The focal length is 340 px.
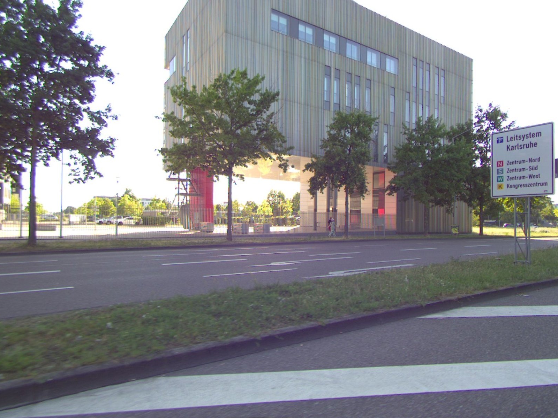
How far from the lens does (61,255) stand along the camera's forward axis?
12.7m

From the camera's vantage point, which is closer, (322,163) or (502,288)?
(502,288)

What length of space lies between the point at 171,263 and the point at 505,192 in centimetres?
1060

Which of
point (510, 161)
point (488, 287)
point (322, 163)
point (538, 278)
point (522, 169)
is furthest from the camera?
point (322, 163)

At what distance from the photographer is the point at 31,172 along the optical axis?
48.9 ft

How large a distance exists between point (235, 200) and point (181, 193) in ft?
109

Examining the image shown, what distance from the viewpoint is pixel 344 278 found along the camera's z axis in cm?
698

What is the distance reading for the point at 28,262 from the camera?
10790 mm

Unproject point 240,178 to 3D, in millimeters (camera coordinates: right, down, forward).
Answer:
(-2531, -1918, 22074)

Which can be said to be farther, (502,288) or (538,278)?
(538,278)

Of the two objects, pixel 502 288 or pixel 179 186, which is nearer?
pixel 502 288

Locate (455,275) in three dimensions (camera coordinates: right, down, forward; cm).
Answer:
(382, 140, 766)

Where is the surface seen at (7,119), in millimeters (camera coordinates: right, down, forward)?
(-11852, -3756, 14410)

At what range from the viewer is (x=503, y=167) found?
1106cm

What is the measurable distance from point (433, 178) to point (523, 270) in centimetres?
2341

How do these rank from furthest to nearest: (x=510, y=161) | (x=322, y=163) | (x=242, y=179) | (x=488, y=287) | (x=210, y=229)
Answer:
(x=210, y=229)
(x=322, y=163)
(x=242, y=179)
(x=510, y=161)
(x=488, y=287)

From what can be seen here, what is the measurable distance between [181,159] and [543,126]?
15.2m

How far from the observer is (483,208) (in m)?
39.7

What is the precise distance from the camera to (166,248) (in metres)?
16.5

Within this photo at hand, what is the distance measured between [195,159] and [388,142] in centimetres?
2787

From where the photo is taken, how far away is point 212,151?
2205cm

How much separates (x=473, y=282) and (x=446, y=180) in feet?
97.4

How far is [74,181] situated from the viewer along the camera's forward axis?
17591 millimetres
